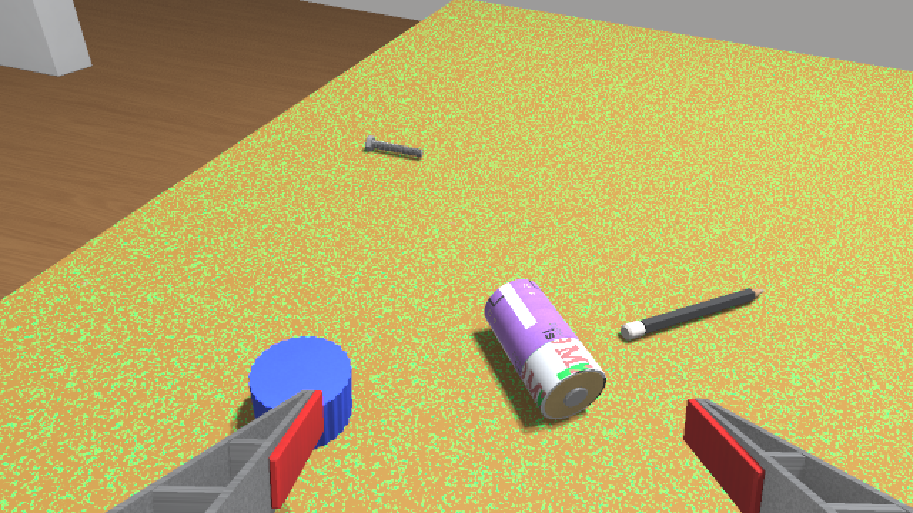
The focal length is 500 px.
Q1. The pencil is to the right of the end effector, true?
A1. yes

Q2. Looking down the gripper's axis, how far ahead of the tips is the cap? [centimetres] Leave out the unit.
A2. 3

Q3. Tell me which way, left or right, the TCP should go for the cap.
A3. left

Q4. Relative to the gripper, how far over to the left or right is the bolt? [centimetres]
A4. 6 left

